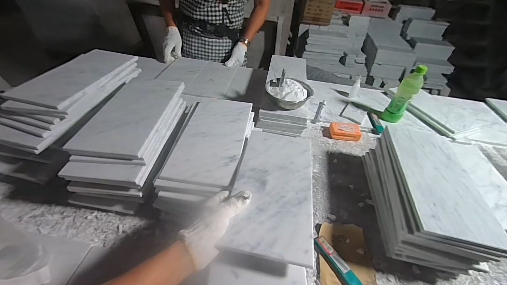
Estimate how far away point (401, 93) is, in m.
0.753
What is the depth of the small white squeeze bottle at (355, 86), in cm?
92.0
